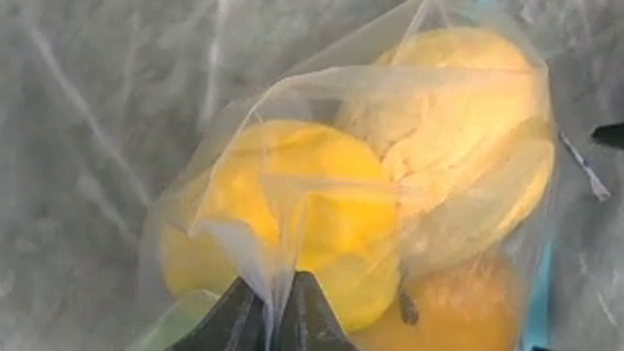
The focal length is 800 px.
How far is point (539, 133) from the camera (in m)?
0.269
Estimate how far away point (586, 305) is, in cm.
36.9
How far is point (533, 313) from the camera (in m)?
0.346
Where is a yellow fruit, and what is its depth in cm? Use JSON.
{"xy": [457, 119], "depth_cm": 24.9}
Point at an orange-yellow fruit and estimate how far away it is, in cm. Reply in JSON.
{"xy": [447, 339], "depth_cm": 26.5}
